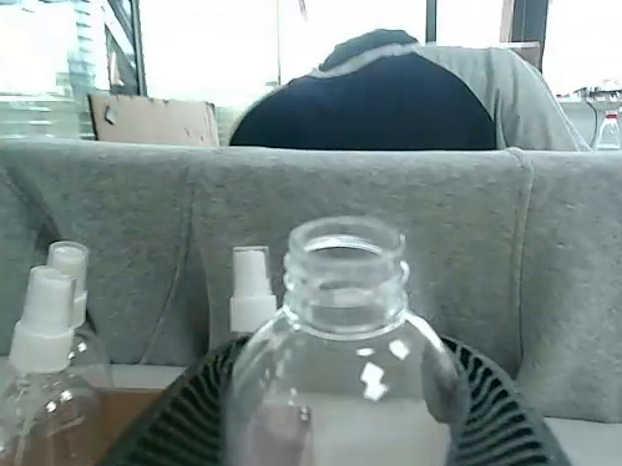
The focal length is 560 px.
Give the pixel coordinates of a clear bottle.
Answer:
(342,368)

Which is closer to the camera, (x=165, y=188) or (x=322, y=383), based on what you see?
(x=322, y=383)

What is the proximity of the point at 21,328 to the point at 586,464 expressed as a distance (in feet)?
1.168

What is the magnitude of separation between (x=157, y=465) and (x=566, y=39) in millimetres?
2785

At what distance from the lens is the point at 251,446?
0.336 ft

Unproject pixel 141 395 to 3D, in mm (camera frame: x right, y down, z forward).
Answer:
(-117, 113, 398)

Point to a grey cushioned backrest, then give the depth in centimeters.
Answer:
[595,279], 37.9 centimeters

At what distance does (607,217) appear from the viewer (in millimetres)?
367

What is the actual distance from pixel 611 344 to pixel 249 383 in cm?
36.7

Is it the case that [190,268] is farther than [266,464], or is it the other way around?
[190,268]

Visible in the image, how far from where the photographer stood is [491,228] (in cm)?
39.8

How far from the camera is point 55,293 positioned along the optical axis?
10.64 inches

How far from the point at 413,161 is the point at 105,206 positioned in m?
0.261

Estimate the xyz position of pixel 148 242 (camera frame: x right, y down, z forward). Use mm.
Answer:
(-137, 8, 489)

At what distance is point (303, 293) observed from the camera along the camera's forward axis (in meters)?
0.105

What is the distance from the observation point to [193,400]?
102mm

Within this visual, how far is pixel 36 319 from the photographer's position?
26.7cm

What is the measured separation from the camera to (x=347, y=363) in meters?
0.102

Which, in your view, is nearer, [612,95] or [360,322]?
[360,322]
